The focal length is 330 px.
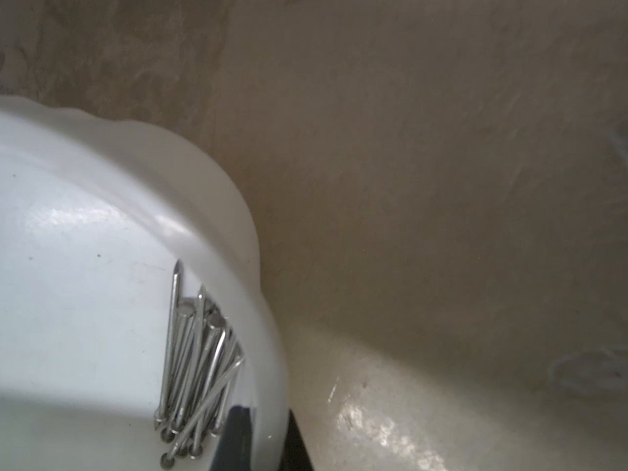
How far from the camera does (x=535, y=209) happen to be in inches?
4.24

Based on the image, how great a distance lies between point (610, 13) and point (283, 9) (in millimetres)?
96

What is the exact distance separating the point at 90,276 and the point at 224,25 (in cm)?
11.2

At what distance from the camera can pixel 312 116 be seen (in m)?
0.128

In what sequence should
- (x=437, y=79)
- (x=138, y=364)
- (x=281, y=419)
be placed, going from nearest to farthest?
(x=281, y=419), (x=437, y=79), (x=138, y=364)

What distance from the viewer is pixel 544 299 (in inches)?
4.27

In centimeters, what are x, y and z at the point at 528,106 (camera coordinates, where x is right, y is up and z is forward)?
(6.0, 3.4, 10.6)

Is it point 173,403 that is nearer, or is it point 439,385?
point 439,385

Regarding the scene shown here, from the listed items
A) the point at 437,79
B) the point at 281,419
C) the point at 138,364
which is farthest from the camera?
the point at 138,364

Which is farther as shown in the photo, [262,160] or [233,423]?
[262,160]

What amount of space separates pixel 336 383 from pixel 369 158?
0.263 feet

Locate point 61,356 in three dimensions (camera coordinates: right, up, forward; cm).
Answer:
(-11.2, -5.0, 12.9)

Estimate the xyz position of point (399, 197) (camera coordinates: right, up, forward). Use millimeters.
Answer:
(28, 12, 119)

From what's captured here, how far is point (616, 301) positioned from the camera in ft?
0.339

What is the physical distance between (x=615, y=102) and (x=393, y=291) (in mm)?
74

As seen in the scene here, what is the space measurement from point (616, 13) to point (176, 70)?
15.1 centimetres

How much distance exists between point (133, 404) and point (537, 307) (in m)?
0.161

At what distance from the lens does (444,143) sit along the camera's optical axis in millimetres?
114

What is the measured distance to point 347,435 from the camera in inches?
5.17

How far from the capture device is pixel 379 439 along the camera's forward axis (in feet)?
0.418

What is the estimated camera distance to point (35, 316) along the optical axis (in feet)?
0.400

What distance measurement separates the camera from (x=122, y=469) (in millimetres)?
134
